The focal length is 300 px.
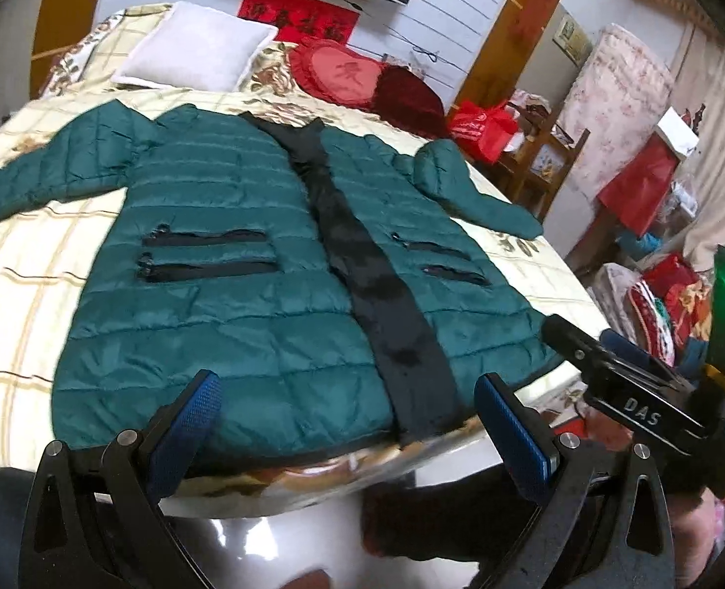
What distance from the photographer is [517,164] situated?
48.10 inches

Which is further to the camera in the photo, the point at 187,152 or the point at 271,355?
the point at 187,152

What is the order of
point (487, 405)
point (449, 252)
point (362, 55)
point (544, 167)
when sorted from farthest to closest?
point (544, 167) > point (362, 55) > point (449, 252) > point (487, 405)

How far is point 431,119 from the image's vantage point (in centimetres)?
124.1

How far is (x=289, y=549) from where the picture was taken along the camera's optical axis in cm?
40.9

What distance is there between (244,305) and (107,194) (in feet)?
0.838

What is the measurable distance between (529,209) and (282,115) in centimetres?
142.2

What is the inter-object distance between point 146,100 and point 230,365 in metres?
0.679

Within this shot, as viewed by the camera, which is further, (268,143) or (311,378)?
(268,143)

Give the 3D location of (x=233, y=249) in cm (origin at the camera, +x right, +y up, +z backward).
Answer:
(-10.5, 3.6, -22.9)

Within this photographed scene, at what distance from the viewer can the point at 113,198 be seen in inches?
9.60

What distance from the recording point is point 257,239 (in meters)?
0.246

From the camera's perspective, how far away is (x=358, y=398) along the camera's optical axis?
0.561 feet

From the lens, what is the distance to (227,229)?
0.797 feet

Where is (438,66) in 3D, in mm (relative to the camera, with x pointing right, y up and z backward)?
(392, 1120, -1150)

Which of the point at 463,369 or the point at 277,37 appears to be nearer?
the point at 463,369

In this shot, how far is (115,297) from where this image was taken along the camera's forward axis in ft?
0.509

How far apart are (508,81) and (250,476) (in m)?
1.923

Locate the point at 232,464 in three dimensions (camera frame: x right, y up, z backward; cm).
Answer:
(-6.5, -8.7, -12.6)

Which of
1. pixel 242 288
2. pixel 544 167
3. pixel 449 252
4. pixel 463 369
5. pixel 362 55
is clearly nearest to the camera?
pixel 242 288

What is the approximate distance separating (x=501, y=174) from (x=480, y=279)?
4.015 feet

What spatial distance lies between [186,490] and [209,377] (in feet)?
0.329

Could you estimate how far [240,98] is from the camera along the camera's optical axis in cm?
61.3
